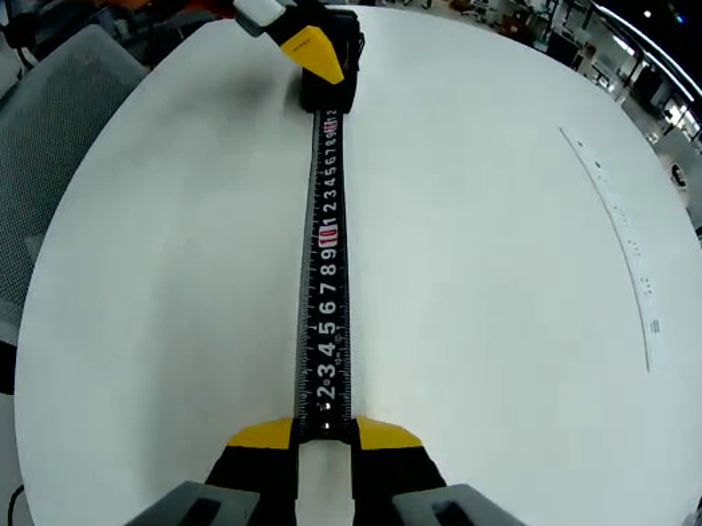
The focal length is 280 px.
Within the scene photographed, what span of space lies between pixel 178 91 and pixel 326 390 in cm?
34.8

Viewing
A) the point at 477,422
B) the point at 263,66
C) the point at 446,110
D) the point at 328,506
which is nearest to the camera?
the point at 328,506

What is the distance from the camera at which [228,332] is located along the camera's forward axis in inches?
5.36

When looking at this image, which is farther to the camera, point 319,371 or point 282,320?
point 282,320

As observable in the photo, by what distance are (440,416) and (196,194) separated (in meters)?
0.206

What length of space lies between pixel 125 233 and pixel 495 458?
282 mm

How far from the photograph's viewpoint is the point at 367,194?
7.07 inches

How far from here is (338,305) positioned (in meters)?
0.128

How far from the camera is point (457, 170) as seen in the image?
0.197 meters

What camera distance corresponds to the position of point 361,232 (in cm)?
16.7

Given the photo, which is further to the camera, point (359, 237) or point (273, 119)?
point (273, 119)

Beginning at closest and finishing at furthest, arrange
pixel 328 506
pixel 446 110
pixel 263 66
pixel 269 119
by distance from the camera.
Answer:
pixel 328 506 → pixel 269 119 → pixel 446 110 → pixel 263 66

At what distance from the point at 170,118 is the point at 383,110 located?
20.8cm

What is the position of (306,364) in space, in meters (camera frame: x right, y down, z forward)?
(-0.019, 0.043, 0.115)

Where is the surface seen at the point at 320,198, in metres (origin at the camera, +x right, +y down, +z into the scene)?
(-0.017, -0.037, 0.158)

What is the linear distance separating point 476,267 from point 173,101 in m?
0.337

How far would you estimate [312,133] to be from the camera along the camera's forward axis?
20.5 centimetres

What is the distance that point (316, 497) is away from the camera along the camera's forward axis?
0.103 metres

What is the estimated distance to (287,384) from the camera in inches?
5.02

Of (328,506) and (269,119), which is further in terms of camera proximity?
(269,119)

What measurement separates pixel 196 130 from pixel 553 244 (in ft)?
1.017

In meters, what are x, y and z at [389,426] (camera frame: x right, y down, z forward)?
(0.015, 0.060, 0.092)

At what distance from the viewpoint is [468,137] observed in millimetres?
218
